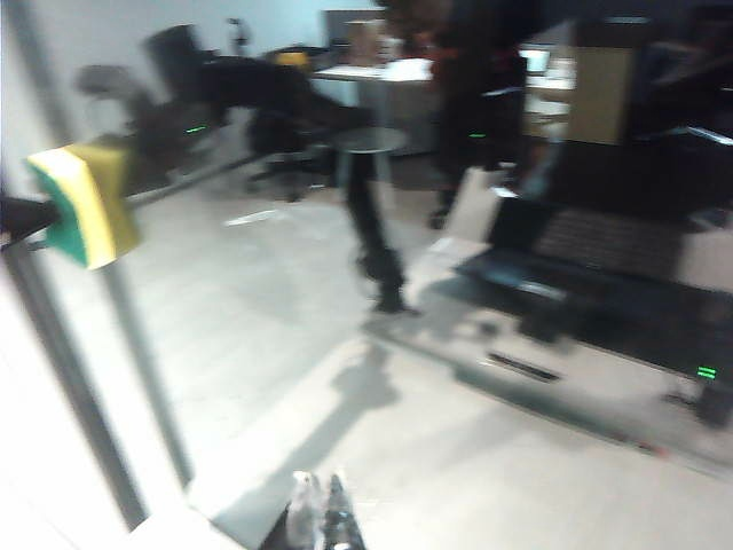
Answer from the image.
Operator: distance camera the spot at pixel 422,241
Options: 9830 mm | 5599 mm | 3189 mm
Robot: 3189 mm
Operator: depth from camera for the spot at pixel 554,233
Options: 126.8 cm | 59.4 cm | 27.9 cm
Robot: 126.8 cm
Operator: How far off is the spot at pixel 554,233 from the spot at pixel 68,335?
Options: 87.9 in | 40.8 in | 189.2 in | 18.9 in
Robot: 40.8 in
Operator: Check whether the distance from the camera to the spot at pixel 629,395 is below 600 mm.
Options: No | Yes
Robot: No
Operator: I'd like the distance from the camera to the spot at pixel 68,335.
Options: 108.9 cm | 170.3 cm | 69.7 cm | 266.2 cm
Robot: 69.7 cm
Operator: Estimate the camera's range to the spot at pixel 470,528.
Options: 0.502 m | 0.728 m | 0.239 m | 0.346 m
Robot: 0.728 m
